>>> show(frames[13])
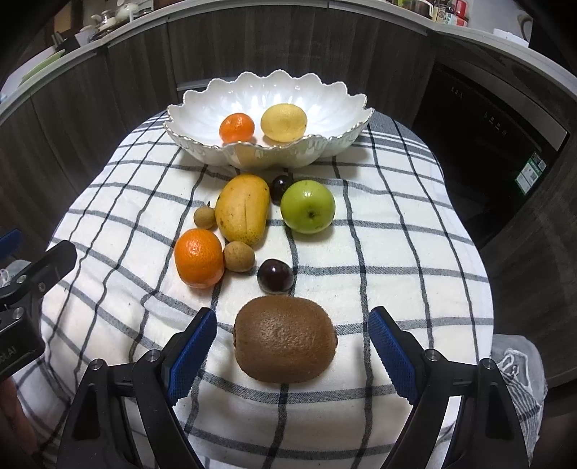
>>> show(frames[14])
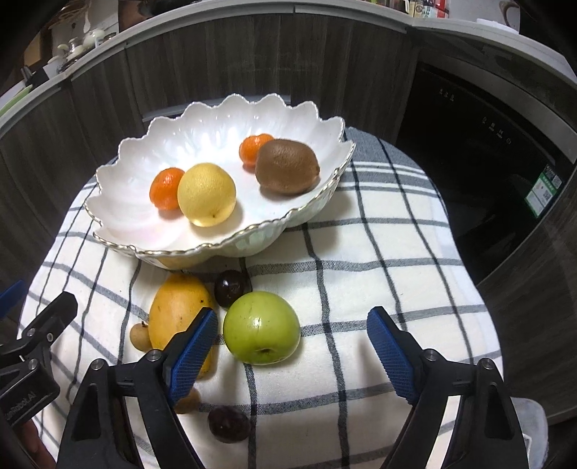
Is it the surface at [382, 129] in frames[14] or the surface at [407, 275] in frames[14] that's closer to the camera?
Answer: surface at [407, 275] in frames[14]
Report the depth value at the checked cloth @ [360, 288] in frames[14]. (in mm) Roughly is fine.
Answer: 175
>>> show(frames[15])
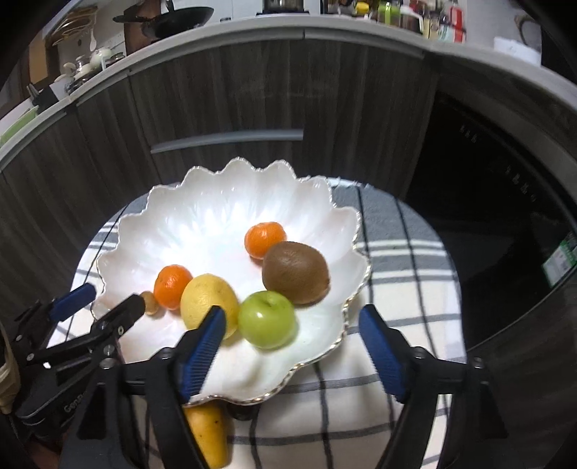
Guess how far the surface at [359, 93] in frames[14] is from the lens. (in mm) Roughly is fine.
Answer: 596
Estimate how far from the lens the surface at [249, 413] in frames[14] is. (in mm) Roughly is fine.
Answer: 117
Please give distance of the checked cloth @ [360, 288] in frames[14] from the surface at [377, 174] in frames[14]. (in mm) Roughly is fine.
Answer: 174
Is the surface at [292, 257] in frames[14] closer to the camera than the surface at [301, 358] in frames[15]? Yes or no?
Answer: No.
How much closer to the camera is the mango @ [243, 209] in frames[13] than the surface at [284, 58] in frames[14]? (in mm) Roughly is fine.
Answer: 322
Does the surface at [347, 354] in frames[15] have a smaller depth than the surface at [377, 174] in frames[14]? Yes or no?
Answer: Yes.
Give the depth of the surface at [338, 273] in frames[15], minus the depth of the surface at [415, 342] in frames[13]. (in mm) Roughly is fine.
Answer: 125
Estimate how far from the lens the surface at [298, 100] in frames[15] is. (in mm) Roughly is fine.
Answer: 557
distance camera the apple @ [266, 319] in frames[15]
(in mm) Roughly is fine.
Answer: 162
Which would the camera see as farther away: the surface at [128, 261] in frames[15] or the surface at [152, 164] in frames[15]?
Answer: surface at [152, 164] in frames[15]
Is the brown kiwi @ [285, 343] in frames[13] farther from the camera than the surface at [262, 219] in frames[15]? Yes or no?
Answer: No.
